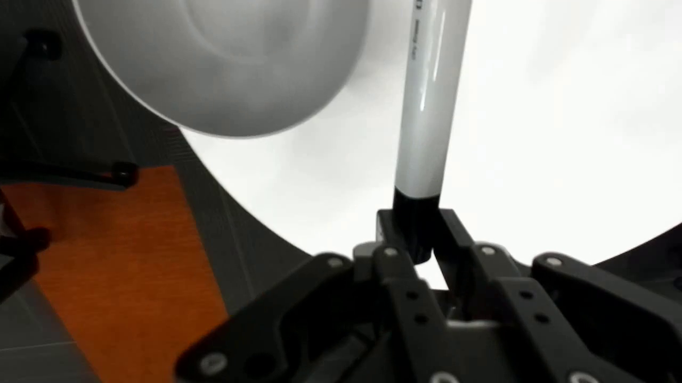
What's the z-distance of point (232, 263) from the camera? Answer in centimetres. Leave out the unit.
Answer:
135.1
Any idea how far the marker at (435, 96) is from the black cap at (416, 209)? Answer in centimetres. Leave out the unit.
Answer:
4.5
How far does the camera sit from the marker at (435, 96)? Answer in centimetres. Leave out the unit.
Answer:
14.1
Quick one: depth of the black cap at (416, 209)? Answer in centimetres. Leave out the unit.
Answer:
15.9
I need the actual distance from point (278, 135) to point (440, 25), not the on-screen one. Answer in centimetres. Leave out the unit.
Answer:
23.8
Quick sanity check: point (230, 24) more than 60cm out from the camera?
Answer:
Nope.
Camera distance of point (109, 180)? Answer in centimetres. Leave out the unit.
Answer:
106.8
